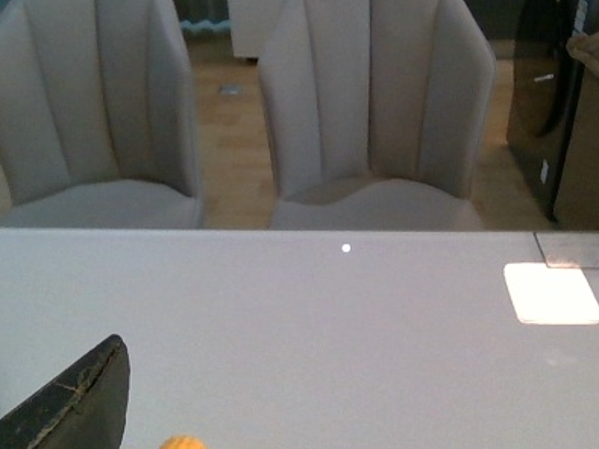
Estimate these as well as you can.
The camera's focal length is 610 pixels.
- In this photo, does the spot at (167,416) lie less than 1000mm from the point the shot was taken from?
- yes
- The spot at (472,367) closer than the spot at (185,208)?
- yes
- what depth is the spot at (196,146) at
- I'd say 1311mm.
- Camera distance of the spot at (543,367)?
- Looks like 572mm.
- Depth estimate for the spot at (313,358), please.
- Roughly 594mm.
